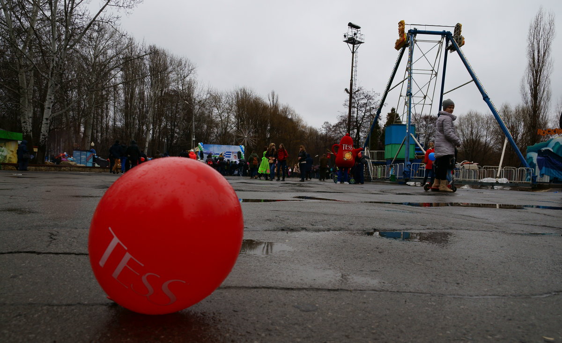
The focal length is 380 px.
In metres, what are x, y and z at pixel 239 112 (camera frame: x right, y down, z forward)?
(-5.78, -8.11, 52.06)

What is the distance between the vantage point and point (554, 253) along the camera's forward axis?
301cm

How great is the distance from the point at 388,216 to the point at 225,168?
27653mm

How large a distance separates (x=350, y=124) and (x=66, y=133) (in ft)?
108

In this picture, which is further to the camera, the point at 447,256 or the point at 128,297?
the point at 447,256

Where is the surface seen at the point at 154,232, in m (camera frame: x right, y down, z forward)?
(-0.45, 0.22, 1.35)

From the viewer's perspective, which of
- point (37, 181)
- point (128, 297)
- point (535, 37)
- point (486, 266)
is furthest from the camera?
point (535, 37)

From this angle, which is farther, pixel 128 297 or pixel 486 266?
pixel 486 266

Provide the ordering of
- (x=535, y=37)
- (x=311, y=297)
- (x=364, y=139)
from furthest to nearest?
(x=364, y=139) → (x=535, y=37) → (x=311, y=297)

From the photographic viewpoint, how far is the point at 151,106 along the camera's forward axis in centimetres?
4303

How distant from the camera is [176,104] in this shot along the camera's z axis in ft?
155

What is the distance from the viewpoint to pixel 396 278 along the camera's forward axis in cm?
219

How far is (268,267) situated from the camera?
2.33 metres

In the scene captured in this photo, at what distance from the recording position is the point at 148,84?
43094 millimetres

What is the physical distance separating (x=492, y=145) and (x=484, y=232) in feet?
200

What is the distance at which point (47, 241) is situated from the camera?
2.85 meters

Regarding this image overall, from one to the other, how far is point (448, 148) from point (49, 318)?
9.42m

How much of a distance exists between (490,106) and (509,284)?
2335cm

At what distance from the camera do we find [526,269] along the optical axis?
2480 millimetres

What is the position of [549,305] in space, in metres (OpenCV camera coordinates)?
(1.29, 0.65, 1.82)

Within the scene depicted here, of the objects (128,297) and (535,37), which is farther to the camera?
(535,37)

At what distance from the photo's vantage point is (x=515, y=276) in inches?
90.4

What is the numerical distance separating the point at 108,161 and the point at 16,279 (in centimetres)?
3259
